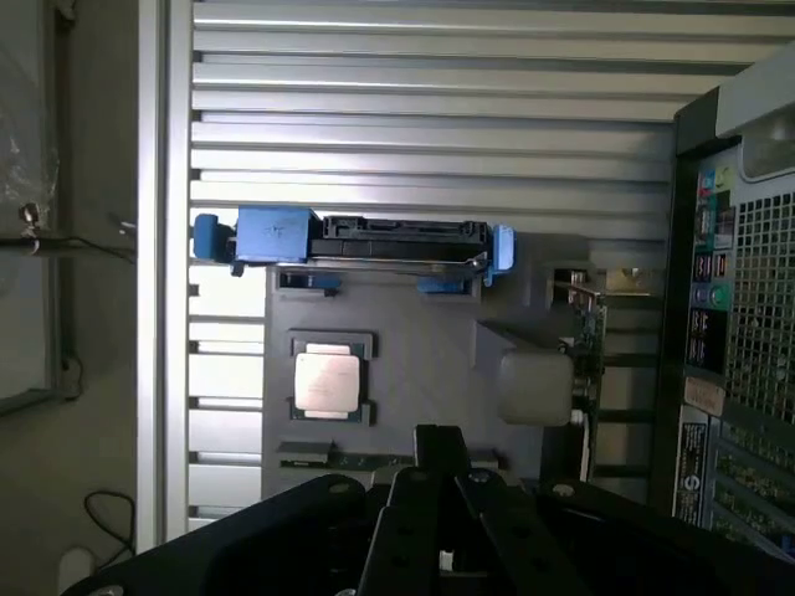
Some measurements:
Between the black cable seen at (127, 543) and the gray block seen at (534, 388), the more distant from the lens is the black cable.
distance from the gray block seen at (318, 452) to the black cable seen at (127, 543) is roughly 124 centimeters
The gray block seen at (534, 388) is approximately 3 centimeters in width.
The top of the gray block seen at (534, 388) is 15 centimeters above the tabletop.
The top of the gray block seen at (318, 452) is 3 centimeters above the tabletop.
